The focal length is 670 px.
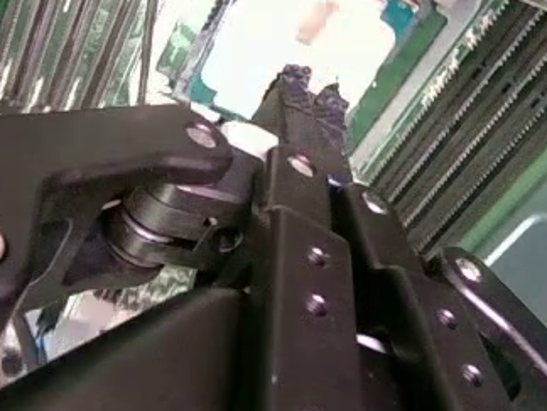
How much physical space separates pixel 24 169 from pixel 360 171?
0.14 metres

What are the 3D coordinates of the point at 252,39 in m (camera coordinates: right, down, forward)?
(-0.006, -0.044, 0.178)

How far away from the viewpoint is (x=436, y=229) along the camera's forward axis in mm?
225

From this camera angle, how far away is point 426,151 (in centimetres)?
20.8

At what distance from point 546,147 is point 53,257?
0.16m

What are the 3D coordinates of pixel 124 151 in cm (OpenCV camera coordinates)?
(-2.2, -0.8, 9.7)

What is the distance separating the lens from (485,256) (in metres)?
0.23

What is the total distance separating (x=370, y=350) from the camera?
0.310 feet

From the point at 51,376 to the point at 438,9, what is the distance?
14.8 cm

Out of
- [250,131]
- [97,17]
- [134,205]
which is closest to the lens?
[134,205]

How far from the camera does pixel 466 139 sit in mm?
203

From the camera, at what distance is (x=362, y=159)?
209mm

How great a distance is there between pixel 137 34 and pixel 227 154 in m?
0.09

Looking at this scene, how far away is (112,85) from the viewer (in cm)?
19.5

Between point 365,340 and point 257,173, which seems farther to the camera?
point 257,173

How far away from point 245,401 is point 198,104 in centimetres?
13.5

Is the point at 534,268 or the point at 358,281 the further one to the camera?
the point at 534,268

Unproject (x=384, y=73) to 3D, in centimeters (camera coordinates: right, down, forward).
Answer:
(3.1, -3.8, 19.1)

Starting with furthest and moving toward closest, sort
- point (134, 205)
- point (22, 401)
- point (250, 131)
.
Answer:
1. point (250, 131)
2. point (134, 205)
3. point (22, 401)

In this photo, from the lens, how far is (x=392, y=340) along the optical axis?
3.81 inches

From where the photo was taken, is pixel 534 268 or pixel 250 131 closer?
pixel 250 131

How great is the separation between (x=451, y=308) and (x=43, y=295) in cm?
6.0

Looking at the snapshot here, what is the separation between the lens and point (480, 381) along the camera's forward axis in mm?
87
